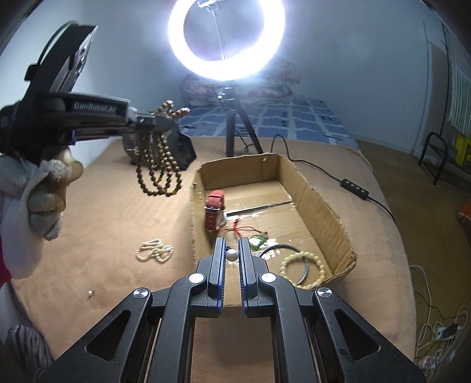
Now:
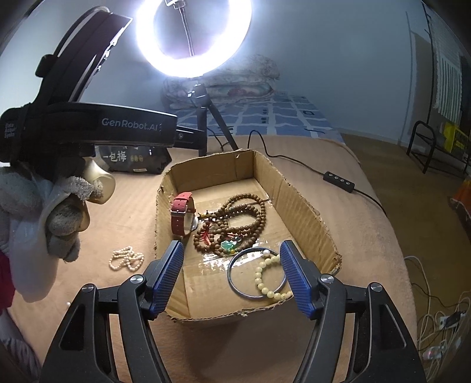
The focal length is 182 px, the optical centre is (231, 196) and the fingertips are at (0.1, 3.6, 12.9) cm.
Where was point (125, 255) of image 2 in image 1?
[154, 247]
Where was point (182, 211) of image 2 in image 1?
[216, 208]
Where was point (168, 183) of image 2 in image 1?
[199, 181]
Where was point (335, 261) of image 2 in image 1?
[351, 259]
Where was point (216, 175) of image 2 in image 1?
[243, 175]
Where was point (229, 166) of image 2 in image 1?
[256, 167]
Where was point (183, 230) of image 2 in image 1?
[215, 225]
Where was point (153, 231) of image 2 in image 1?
[183, 225]
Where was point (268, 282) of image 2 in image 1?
[291, 275]
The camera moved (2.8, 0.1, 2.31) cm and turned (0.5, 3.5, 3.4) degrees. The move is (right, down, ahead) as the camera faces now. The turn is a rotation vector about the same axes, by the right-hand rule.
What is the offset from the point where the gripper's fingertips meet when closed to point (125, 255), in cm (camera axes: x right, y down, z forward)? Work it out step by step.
In image 1: (154, 247)
Lens distortion: too large to triangulate
Estimated depth ≈ 23.6 cm
Right of the camera ≈ -16.5 cm
Down from the camera ≈ 9.2 cm
Offset = (right, down, depth) - fingertips = (-16.5, 9.2, 23.6) - (0.1, 3.6, 12.9) = (-16.6, 5.6, 10.7) cm
Between the fingers? no
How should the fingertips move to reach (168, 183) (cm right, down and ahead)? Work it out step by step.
In image 1: (199, 181)
Lens distortion: too large to triangulate
Estimated depth ≈ 29.5 cm
Right of the camera ≈ -10.7 cm
Down from the camera ≈ -2.0 cm
Offset = (right, down, depth) - fingertips = (-10.7, -2.0, 29.5) - (0.1, 3.6, 12.9) = (-10.8, -5.6, 16.6) cm
Between the fingers? no
